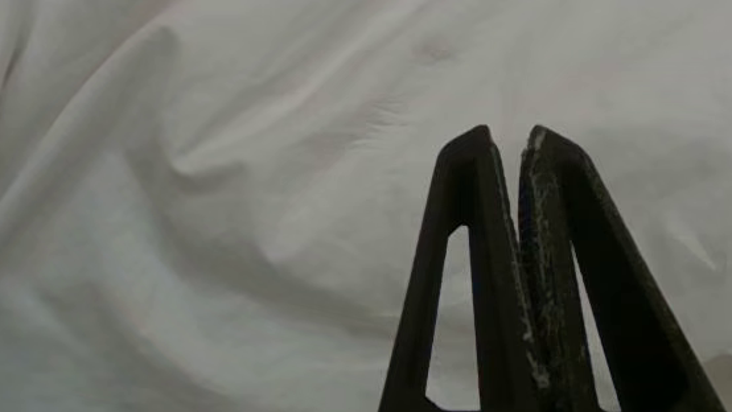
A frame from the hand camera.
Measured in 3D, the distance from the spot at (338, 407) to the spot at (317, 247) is 74 millimetres.
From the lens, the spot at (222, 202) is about 329 millimetres away.
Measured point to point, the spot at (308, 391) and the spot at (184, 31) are 151 millimetres apart.
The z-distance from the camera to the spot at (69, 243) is 360 millimetres.
